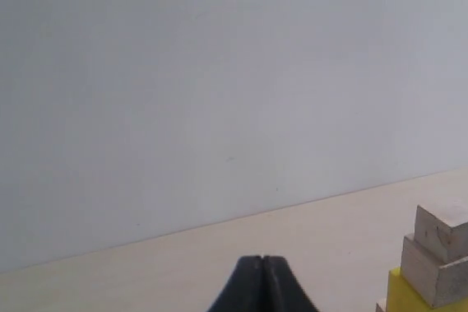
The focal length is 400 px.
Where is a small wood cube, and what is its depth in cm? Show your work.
Location: (450, 230)
Endpoints: (450, 204), (450, 261)
Size in pixels = 261 - 204 = 57 px
Real size ≈ 4.8 cm
Depth = focal length * real size / size in pixels = 400 * 4.8 / 57 = 33.7 cm
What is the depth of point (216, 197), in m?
0.71
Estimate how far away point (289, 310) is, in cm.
8.5
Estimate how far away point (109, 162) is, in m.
0.62
